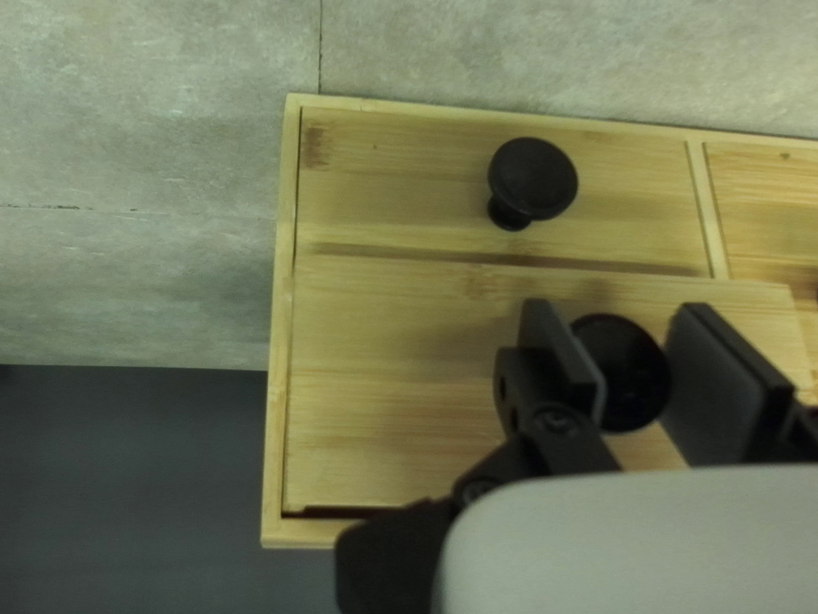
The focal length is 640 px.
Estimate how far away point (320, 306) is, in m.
0.18
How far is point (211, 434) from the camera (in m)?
0.63
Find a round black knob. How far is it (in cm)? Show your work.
Pixel: (631, 371)
Edge pixels: (609, 314), (644, 425)
Size in the image = sqrt((644 - 609)^2 + (425 - 314)^2) = 116 px
Actual size ≈ 2.8 cm
Depth = focal length * actual size / size in the image = 640 * 2.8 / 116 = 15.4 cm
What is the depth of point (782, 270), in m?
0.24
